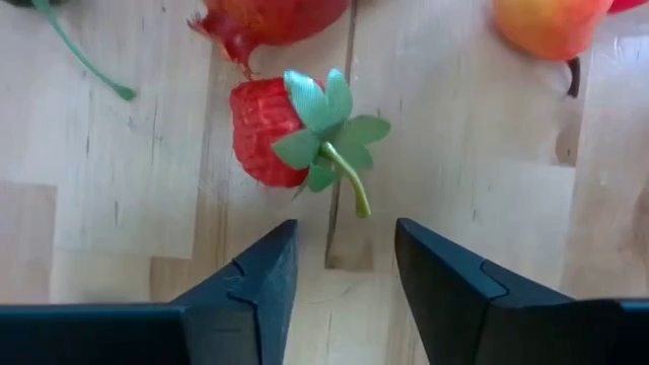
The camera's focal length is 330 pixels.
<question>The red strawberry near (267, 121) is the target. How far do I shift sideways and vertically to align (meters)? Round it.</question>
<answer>0.02 left, 0.04 up</answer>
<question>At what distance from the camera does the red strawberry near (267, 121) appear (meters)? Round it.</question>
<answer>0.08</answer>
